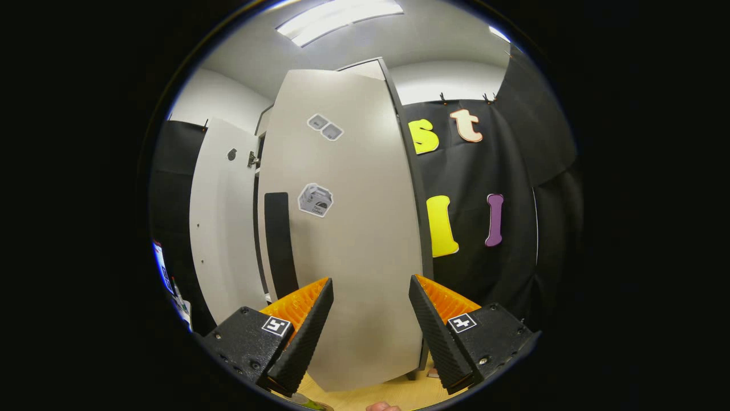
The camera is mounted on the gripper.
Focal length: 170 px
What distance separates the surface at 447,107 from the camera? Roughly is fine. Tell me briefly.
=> Estimated at 0.66 m.
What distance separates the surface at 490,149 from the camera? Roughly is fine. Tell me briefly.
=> Estimated at 0.61 m.
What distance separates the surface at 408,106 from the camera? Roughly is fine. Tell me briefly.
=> Estimated at 0.72 m.
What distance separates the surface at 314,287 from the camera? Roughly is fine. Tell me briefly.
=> Estimated at 0.13 m.
